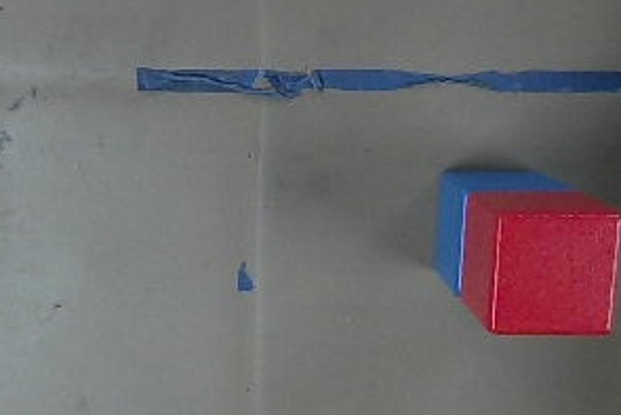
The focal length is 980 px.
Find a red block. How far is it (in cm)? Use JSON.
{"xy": [544, 251], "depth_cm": 37.1}
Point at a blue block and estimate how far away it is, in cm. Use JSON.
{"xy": [459, 184], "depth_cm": 43.5}
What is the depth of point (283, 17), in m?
0.446
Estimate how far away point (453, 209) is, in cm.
43.9
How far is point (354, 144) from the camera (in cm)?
46.0
